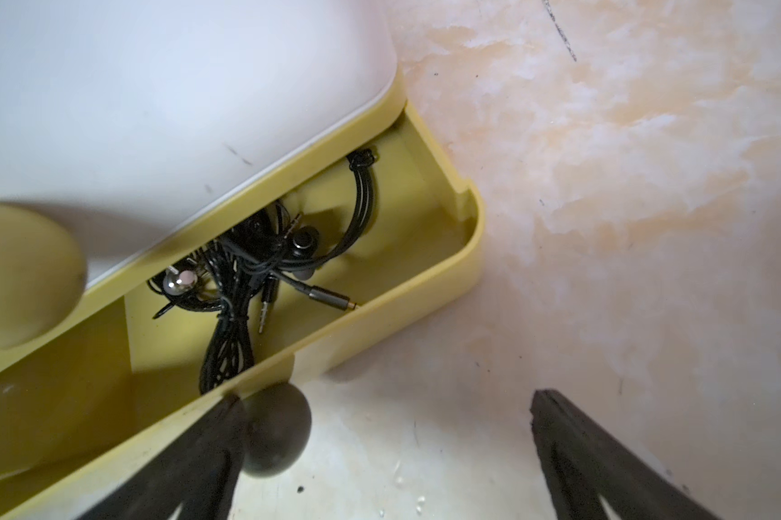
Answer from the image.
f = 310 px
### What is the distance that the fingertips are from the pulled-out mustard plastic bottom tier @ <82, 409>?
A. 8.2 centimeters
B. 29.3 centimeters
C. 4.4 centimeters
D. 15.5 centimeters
D

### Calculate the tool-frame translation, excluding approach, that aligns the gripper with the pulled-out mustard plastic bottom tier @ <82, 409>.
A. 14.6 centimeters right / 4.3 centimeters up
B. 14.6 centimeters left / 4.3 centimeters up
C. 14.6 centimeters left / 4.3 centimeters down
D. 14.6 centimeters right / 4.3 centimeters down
C

